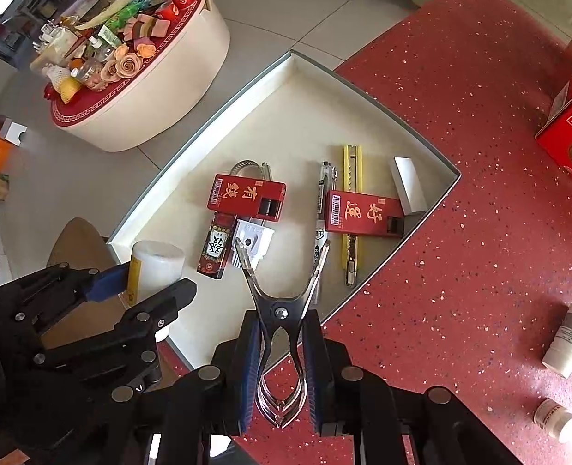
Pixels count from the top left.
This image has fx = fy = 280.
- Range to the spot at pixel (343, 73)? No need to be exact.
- 28cm
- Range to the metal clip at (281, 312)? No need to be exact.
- 11cm
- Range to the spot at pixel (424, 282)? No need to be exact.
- 23cm
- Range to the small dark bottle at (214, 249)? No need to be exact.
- 25cm
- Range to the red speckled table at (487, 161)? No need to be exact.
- 23cm
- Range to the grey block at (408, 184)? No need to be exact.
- 22cm
